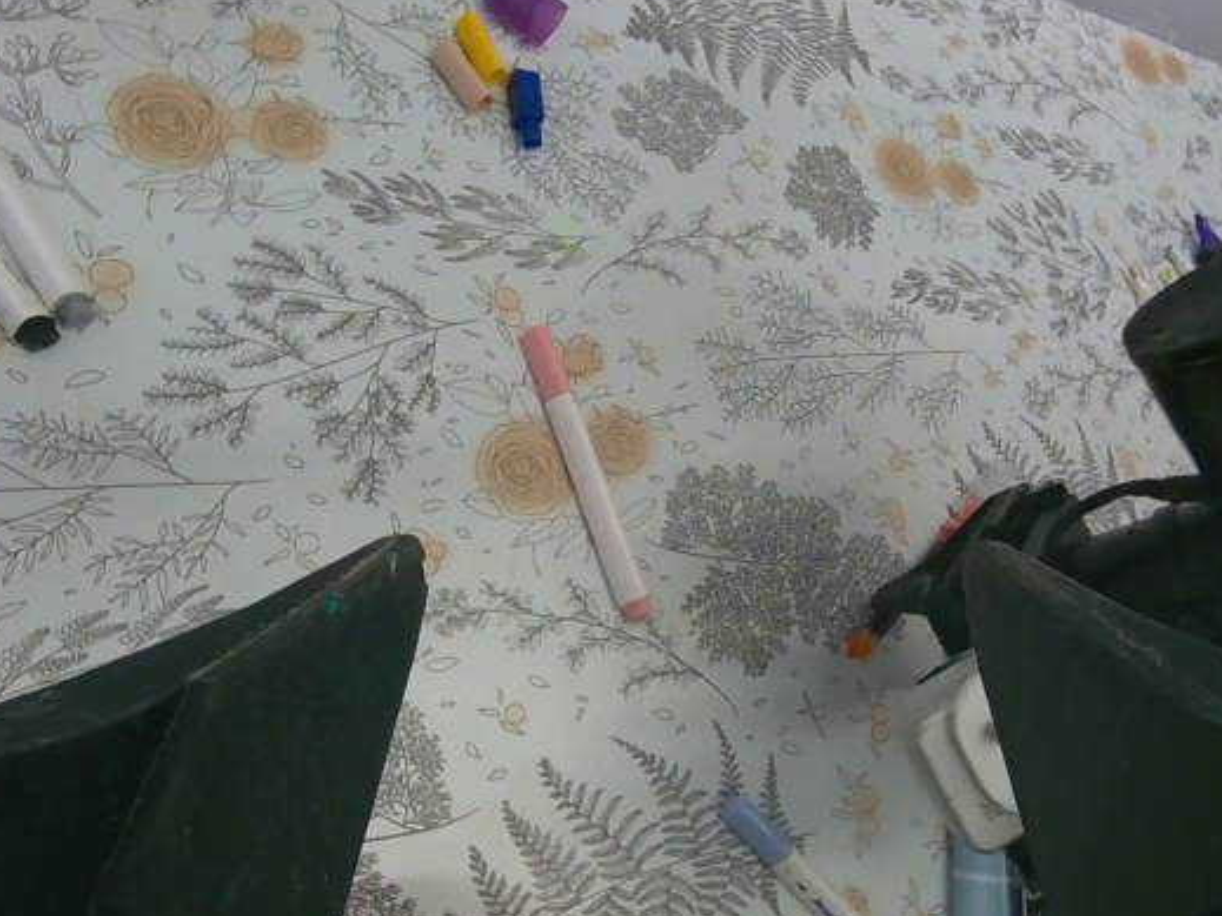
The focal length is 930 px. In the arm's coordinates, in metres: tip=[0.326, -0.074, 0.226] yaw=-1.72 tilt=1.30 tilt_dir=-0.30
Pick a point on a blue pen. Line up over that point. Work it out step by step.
Blue pen: at (815, 900)
Where the gripper would land: (416, 696)
Gap right in the picture ≈ 0.159 m
Gap up in the picture ≈ -0.068 m
Picture right, in the arm's axes = (cos(yaw), sin(yaw)) = (cos(-1.72), sin(-1.72)) = (-0.149, -0.989)
Picture up, in the arm's axes = (-sin(yaw), cos(yaw)) = (0.989, -0.149)
Move = gap right · picture right + gap up · picture up = 0.159 · (-0.149, -0.989) + (-0.068) · (0.989, -0.149) = (-0.091, -0.147) m
Target = tip + move = (0.326, -0.074) + (-0.091, -0.147) = (0.235, -0.221) m
Length of the move = √((-0.091)² + (-0.147)²) = 0.173 m
Lined up to begin with (within 0.02 m)? 0.173 ≥ 0.02, so no
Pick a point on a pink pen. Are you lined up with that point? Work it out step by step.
Pink pen: at (585, 476)
Where the gripper would land: (416, 696)
Gap right in the picture ≈ 0.053 m
Gap up in the picture ≈ 0.087 m
Picture right, in the arm's axes = (cos(yaw), sin(yaw)) = (cos(-1.72), sin(-1.72)) = (-0.149, -0.989)
Picture up, in the arm's axes = (-sin(yaw), cos(yaw)) = (0.989, -0.149)
Move = gap right · picture right + gap up · picture up = 0.053 · (-0.149, -0.989) + 0.087 · (0.989, -0.149) = (0.078, -0.065) m
Target = tip + move = (0.326, -0.074) + (0.078, -0.065) = (0.404, -0.139) m
Length of the move = √(0.078² + (-0.065)²) = 0.102 m
Lined up (within 0.02 m)? 0.102 ≥ 0.02, so no
